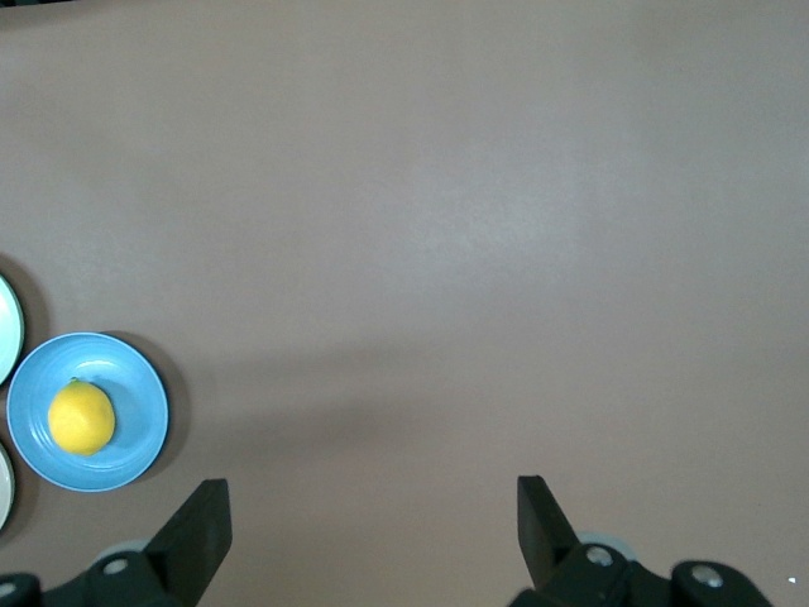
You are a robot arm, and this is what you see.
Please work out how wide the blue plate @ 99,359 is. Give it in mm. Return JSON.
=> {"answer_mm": 196}
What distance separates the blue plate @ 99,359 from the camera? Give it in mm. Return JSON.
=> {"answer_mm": 609}
